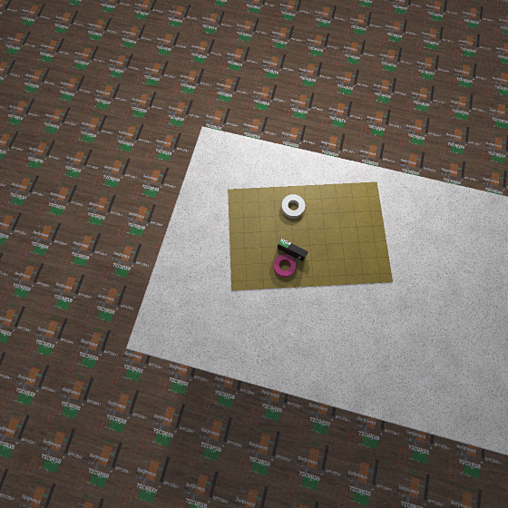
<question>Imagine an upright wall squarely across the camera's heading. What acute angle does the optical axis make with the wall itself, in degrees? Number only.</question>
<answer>14</answer>
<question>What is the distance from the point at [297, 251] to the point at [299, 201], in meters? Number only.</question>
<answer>0.159</answer>
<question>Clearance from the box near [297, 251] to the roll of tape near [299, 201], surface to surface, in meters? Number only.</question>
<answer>0.081</answer>
